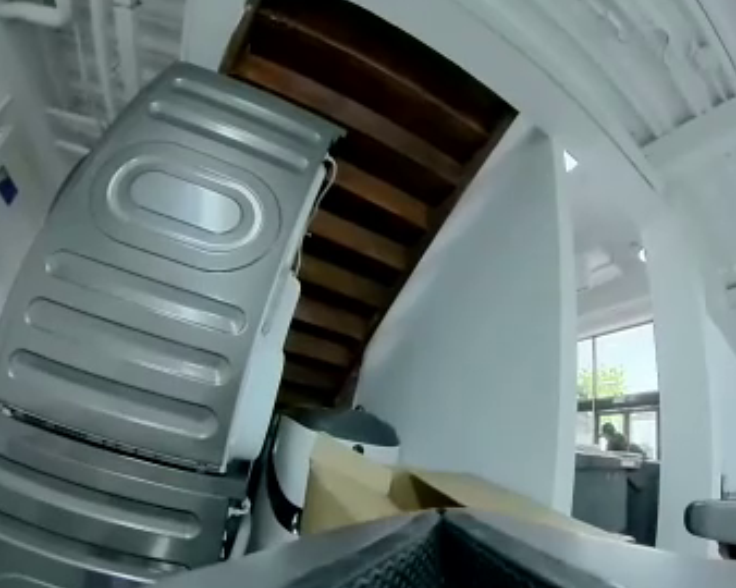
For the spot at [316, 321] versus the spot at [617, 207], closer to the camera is the spot at [617, 207].
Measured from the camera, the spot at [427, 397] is 1474 millimeters away.
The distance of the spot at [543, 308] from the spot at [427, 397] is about 718 millimeters.
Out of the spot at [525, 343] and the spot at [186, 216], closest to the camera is the spot at [186, 216].
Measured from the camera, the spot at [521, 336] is 1063 millimeters away.
